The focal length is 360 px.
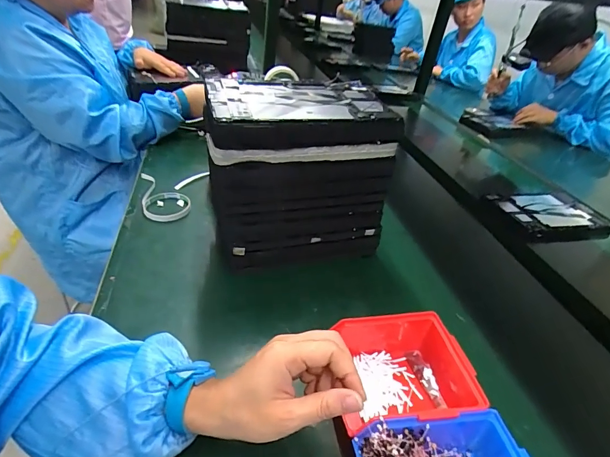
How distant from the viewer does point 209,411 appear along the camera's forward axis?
30.0cm

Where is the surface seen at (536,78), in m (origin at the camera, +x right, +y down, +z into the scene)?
(0.817, -0.529, 1.273)

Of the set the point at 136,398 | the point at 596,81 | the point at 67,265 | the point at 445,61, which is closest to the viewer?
the point at 136,398

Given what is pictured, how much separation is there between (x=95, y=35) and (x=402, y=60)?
1.415 m

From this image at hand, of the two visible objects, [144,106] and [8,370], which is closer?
[8,370]

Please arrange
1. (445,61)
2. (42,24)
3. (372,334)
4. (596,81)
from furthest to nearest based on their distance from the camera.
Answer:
(445,61) → (596,81) → (42,24) → (372,334)

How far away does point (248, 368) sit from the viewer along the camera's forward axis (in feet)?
1.003

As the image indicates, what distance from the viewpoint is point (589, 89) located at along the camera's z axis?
1150 mm

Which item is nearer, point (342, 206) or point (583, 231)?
point (342, 206)

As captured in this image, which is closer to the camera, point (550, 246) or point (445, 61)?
point (550, 246)

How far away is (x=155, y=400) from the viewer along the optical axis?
30.3 cm

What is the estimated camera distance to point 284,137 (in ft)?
1.416

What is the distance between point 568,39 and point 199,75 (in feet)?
3.684

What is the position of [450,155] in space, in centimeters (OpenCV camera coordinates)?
(67.7, -33.9, 167.8)

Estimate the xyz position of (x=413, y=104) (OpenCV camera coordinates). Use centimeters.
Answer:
(43.7, -50.2, 145.8)

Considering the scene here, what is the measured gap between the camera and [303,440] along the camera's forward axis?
0.361m

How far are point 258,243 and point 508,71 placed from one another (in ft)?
4.124

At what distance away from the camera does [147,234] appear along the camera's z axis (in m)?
0.619

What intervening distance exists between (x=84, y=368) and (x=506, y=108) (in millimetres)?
1553

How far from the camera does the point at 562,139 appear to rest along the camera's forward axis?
1.181 meters

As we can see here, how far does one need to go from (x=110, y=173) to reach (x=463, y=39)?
1.604m

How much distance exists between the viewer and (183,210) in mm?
658

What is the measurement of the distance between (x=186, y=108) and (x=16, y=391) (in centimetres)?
82.4
